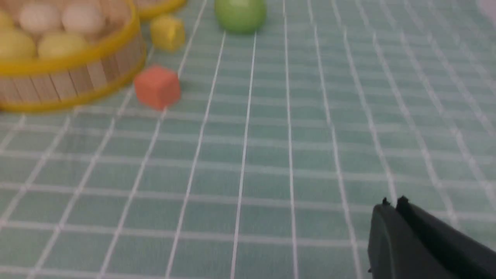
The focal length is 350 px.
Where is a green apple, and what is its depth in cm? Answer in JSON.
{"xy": [240, 14], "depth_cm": 53.3}
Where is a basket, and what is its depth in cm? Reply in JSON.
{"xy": [49, 84], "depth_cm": 38.4}
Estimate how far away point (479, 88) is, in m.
0.429
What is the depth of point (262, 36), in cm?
56.9
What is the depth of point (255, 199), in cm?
31.7
